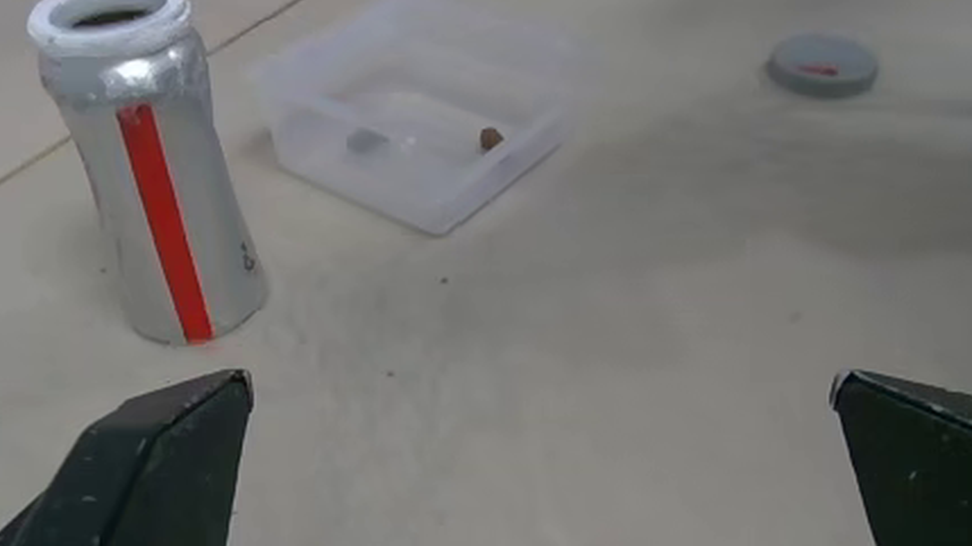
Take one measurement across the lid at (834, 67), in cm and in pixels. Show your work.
Actual span ≈ 5.0 cm
Endpoints: (766, 63), (877, 71)
Span in the image = √((877 - 766)² + (71 - 63)²) = 111 px
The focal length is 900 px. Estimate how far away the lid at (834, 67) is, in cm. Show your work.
Depth = focal length · actual span / span in the image = 900 · 5.0 / 111 = 40.5 cm
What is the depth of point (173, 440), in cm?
7.8
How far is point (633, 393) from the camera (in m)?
0.277
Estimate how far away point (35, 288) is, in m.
0.322
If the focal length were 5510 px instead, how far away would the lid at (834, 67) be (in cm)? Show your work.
Depth = focal length · actual span / span in the image = 5510 · 5.0 / 111 = 248.2 cm
